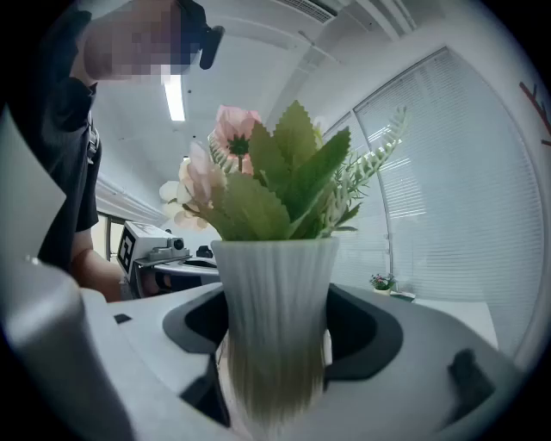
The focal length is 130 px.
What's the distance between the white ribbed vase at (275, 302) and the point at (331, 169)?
0.088 m

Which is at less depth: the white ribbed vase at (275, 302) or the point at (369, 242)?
the white ribbed vase at (275, 302)

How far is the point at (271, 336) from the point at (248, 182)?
0.103 m

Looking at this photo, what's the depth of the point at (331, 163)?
0.074 m

